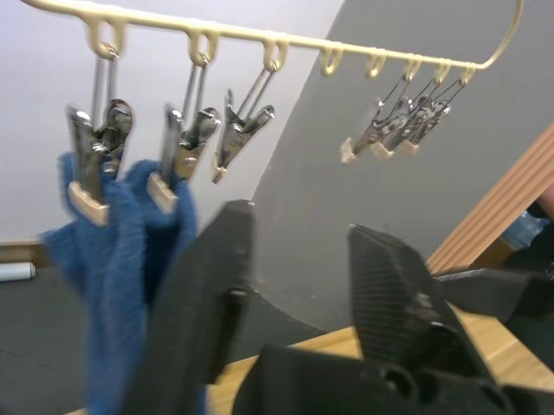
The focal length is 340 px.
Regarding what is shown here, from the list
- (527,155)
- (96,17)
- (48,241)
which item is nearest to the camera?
(96,17)

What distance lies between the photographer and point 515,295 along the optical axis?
0.172 metres

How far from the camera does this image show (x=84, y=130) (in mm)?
121

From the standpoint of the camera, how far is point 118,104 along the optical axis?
0.418 feet

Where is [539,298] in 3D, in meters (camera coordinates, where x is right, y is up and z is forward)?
(0.135, -0.047, 0.174)

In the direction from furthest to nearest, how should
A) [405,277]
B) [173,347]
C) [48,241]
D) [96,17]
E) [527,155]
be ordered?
[527,155], [48,241], [96,17], [405,277], [173,347]

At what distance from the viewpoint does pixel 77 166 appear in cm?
13.0

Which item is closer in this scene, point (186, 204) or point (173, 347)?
point (173, 347)

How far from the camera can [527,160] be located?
41.5 centimetres

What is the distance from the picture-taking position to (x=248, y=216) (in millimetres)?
89

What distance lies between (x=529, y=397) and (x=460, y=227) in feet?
1.811

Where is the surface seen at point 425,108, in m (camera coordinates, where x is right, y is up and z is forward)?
(0.103, 0.070, 0.237)

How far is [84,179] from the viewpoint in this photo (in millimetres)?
130

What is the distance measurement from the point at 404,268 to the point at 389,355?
0.019 m

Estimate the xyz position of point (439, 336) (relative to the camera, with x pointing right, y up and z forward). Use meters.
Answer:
(0.030, -0.024, 0.064)

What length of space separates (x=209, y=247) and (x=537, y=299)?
18.4 centimetres

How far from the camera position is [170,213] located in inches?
5.47

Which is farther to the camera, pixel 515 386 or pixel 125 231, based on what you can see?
pixel 125 231

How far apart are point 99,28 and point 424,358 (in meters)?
0.130

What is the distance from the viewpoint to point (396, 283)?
75 mm

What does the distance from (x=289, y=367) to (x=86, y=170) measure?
11.6 cm

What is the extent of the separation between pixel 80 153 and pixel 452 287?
0.181m
